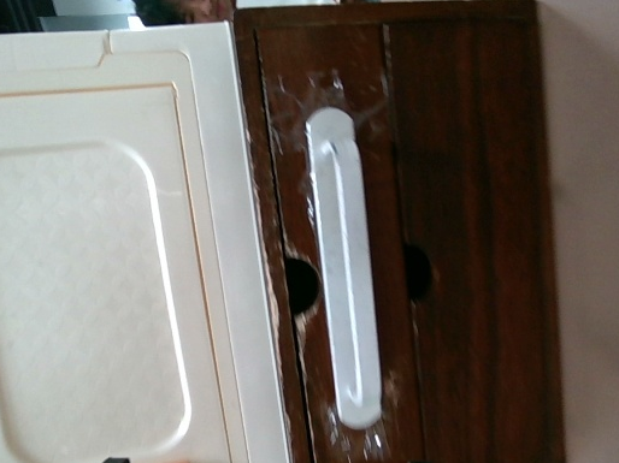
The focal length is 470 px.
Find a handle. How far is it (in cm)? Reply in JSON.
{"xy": [345, 274], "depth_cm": 29.7}
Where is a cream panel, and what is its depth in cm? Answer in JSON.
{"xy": [69, 300], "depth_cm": 29.2}
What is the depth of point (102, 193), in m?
0.289
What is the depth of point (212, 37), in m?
0.286
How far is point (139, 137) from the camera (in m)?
0.287
